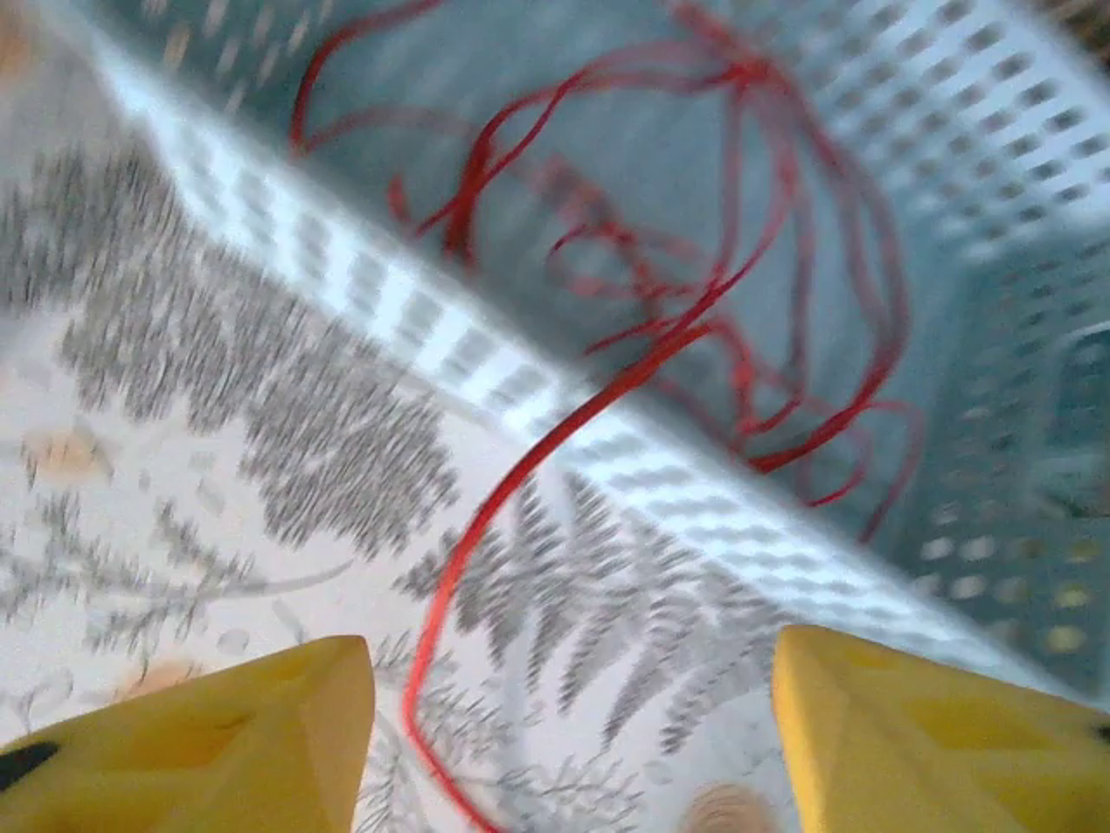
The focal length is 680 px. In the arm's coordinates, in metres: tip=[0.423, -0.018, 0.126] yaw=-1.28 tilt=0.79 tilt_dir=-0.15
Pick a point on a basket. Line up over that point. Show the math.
Basket: pixel (973, 108)
Going straight down, the gripper lands at: (419, 626)
Offset right in the picture ≈ 0.193 m
Offset up in the picture ≈ 0.184 m
Picture right, in the arm's axes = (cos(yaw), sin(yaw)) = (cos(-1.28), sin(-1.28)) = (0.287, -0.958)
Picture up, in the arm's axes = (-sin(yaw), cos(yaw)) = (0.958, 0.287)
Move = offset right × picture right + offset up × picture up = 0.193 × (0.287, -0.958) + 0.184 × (0.958, 0.287) = (0.232, -0.132) m
New position = tip + move = (0.423, -0.018) + (0.232, -0.132) = (0.655, -0.150) m
Distance to move = √(0.232² + (-0.132)²) = 0.267 m
Lined up already (within 0.02 m)? 0.267 ≥ 0.02, so no
